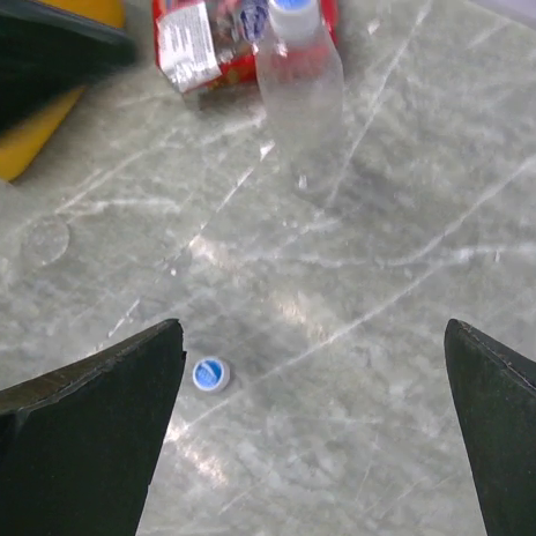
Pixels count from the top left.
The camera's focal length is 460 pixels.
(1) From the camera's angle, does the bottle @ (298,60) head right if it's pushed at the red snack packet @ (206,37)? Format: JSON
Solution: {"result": "no"}
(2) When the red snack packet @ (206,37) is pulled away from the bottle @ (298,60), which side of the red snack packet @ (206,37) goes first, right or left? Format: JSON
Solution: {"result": "left"}
